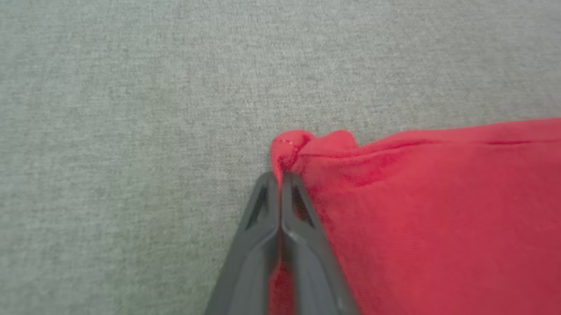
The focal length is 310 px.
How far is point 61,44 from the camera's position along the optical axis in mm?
119

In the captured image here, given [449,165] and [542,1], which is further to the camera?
[542,1]

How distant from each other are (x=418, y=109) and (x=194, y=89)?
0.087 metres

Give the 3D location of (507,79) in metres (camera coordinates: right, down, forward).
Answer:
(0.101, -0.035, 0.139)

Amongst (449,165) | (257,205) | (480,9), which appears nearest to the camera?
(257,205)

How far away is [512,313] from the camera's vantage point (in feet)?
0.296

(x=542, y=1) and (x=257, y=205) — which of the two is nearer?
(x=257, y=205)

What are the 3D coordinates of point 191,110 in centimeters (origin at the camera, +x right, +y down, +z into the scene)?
(-3.2, -1.7, 11.0)

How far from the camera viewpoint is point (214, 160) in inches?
4.01

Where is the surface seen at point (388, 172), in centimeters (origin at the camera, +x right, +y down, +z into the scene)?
(3.8, 0.5, 10.7)

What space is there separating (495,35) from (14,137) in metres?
0.209

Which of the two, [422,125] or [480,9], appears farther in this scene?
[480,9]

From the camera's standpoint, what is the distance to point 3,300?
0.076 metres

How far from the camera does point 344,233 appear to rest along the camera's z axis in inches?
3.77

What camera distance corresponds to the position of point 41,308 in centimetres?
7.6

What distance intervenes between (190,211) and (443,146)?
0.092 m

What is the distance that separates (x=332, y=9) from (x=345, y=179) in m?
0.088

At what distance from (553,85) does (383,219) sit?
0.114m

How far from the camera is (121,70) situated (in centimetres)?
11.5

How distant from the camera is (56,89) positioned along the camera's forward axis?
0.355ft

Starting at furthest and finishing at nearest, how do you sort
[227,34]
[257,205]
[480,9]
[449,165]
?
[480,9] → [227,34] → [449,165] → [257,205]

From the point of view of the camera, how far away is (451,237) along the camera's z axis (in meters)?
0.099

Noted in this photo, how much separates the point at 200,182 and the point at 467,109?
0.109 metres
